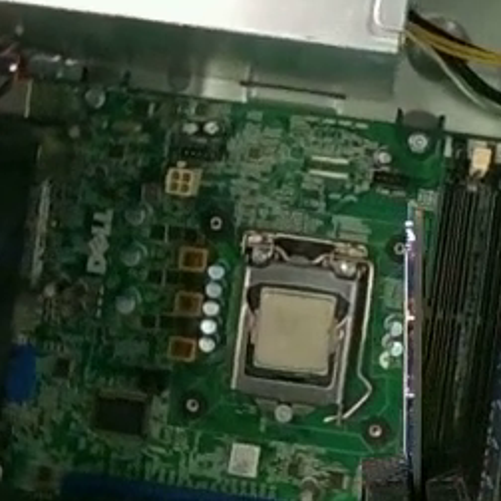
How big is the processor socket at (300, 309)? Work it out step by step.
True size: about 6.6 cm
Endpoints: (288, 403), (310, 239)
Size in pixels = sqrt((310 - 288)^2 + (403 - 239)^2) = 165 px
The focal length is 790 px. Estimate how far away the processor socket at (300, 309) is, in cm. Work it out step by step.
Distance = focal length * true size / size in pixels = 790 * 6.6 / 165 = 31.6 cm
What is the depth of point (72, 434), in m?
0.321
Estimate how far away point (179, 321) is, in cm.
31.9
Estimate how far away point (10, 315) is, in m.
0.269
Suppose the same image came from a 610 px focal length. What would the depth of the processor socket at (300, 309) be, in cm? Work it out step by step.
Distance = focal length * true size / size in pixels = 610 * 6.6 / 165 = 24.4 cm
